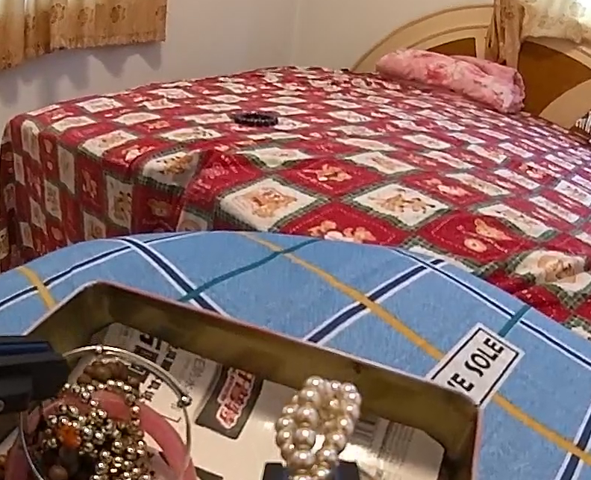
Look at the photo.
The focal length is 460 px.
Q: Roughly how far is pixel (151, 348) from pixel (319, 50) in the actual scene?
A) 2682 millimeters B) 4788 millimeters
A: A
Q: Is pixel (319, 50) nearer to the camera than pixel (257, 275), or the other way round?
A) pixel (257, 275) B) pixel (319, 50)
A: A
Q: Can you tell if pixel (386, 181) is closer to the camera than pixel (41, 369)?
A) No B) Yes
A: A
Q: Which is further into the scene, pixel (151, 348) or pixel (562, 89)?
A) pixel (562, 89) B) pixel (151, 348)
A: A
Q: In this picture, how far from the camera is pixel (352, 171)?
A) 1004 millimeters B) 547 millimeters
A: B
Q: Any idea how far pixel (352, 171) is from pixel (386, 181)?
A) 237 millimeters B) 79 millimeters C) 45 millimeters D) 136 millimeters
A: C
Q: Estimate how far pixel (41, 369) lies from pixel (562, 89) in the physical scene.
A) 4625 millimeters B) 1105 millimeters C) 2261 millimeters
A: C
